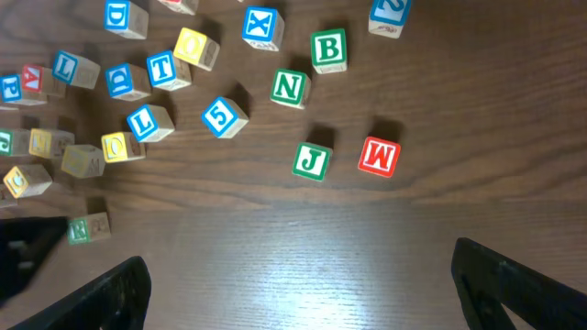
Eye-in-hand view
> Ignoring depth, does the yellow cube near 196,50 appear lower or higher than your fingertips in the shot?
Higher
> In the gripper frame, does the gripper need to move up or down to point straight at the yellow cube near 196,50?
Up
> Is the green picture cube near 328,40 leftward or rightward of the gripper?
Right
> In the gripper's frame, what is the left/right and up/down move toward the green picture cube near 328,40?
3.2 centimeters to the right, 6.1 centimeters up
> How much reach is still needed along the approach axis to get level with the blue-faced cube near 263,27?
23.0 centimeters
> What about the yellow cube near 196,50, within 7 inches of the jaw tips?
No
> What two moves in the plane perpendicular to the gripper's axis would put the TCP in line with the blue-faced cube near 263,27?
2.6 centimeters to the left, 7.2 centimeters up
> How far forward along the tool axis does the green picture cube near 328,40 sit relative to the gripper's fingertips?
21.2 centimeters
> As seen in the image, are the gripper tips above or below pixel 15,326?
Above
